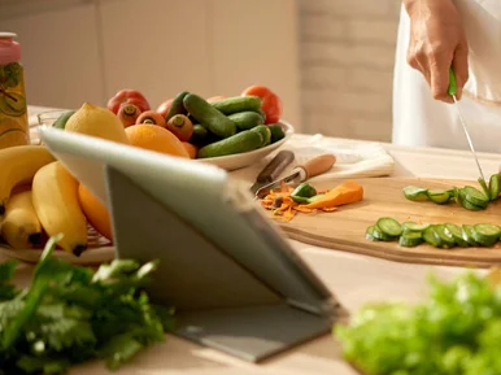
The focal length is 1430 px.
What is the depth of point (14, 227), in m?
1.10
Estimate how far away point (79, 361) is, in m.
0.97
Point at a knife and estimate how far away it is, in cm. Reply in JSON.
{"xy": [462, 123], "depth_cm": 154.2}
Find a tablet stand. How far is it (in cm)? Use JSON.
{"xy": [204, 280], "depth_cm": 101.6}
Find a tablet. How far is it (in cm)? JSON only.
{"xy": [201, 247], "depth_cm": 100.2}
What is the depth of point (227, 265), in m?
1.01
